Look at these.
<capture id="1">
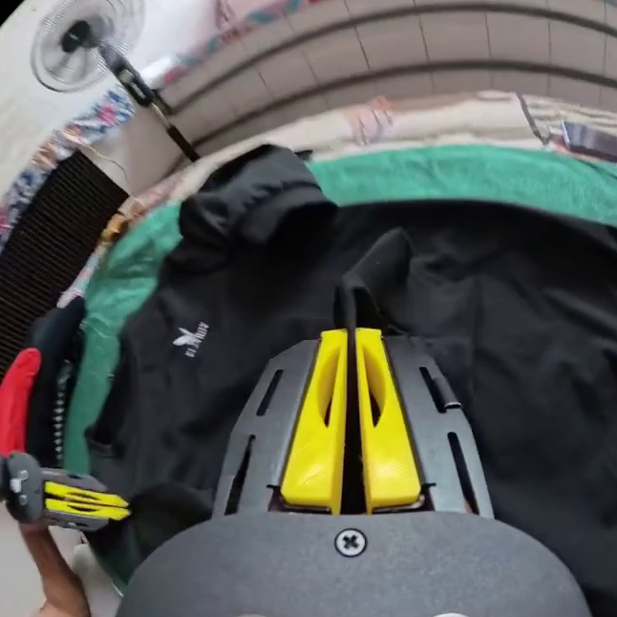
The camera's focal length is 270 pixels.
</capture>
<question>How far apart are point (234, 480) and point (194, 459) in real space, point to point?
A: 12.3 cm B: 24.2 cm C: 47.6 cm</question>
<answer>B</answer>
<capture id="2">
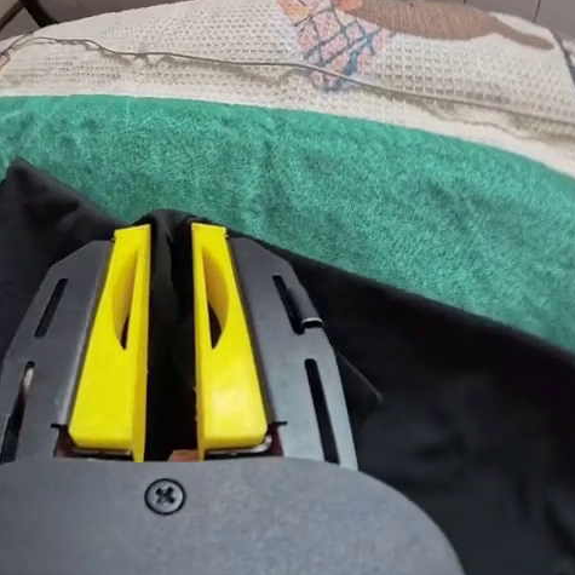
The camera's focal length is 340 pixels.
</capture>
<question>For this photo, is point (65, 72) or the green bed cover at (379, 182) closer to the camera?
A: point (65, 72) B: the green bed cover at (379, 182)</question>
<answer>B</answer>
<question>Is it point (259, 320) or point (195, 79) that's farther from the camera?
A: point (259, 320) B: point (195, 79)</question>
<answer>B</answer>
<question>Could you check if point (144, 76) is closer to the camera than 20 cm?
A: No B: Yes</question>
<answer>A</answer>
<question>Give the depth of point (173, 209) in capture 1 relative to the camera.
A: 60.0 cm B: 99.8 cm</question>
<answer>A</answer>
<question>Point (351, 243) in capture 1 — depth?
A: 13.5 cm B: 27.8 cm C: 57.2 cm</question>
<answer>B</answer>
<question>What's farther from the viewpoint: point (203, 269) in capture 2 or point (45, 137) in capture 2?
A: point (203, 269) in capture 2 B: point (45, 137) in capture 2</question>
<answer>B</answer>
